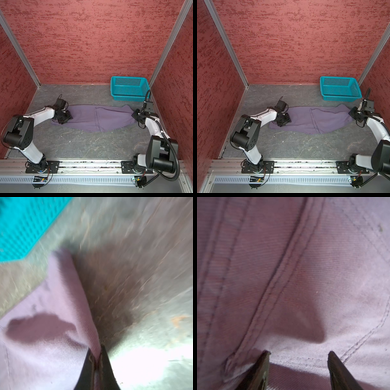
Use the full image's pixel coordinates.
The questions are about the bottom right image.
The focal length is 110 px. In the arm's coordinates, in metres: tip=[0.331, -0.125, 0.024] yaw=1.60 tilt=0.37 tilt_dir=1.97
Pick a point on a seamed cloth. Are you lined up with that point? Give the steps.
Seamed cloth: pixel (329, 282)
Spot straight below the gripper: (296, 350)
Offset right in the picture ≈ 0.031 m
Offset up in the picture ≈ 0.057 m
Picture right, in the arm's axes = (cos(yaw), sin(yaw)) = (cos(1.60), sin(1.60)) = (-0.029, 1.000)
Picture up, in the arm's axes = (-sin(yaw), cos(yaw)) = (-1.000, -0.029)
Move = offset right × picture right + offset up × picture up = 0.031 × (-0.029, 1.000) + 0.057 × (-1.000, -0.029) = (-0.058, 0.029) m
Goal = tip + move = (0.331, -0.125) + (-0.058, 0.029) = (0.273, -0.096) m
Distance to move = √((-0.058)² + 0.029²) = 0.065 m
Lined up (within 0.02 m)? 0.065 ≥ 0.02, so no
